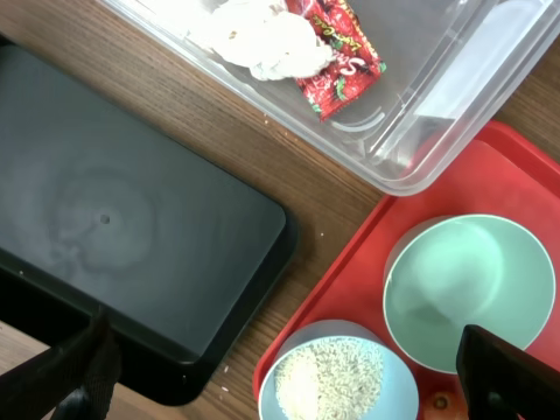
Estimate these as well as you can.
To set a cup down as far from the black tray at (78, 217) as possible, which side of the image should it go on, left or right?
Right.
If you kept only the pixel columns with index below width / 2, would the part of the black tray at (78, 217) still be visible?
Yes.
